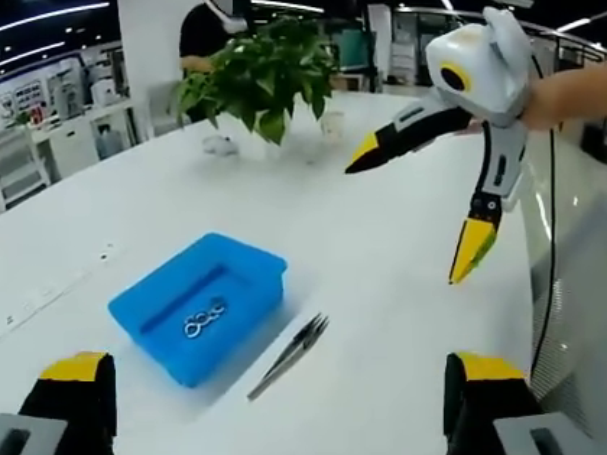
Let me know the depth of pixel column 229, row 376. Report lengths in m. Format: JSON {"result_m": 0.257}
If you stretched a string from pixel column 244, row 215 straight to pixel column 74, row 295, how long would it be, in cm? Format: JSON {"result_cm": 30.8}
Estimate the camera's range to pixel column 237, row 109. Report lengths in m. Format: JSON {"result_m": 0.569}
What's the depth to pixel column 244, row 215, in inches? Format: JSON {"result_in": 20.1}
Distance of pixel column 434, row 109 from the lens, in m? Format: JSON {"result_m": 0.237}
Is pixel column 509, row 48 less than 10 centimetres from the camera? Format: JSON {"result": false}
